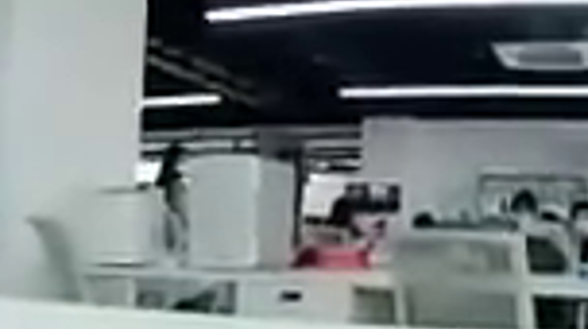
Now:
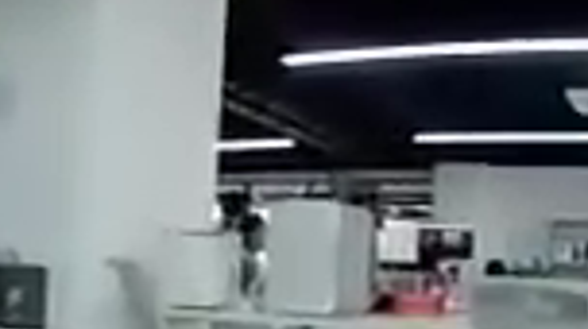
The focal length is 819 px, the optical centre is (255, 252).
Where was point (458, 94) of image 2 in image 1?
[384, 49]
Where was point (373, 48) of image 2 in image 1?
[298, 3]
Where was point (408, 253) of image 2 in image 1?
[326, 208]
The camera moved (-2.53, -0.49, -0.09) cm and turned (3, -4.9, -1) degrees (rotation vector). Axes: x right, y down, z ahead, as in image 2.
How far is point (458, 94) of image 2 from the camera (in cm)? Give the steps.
Same point in image 1: (384, 49)
Lens distortion: too large to triangulate
Depth by eye ~ 528.6 cm
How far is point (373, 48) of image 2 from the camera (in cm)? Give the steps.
Same point in image 1: (298, 3)
Lens distortion: too large to triangulate
Depth by eye ~ 519.5 cm
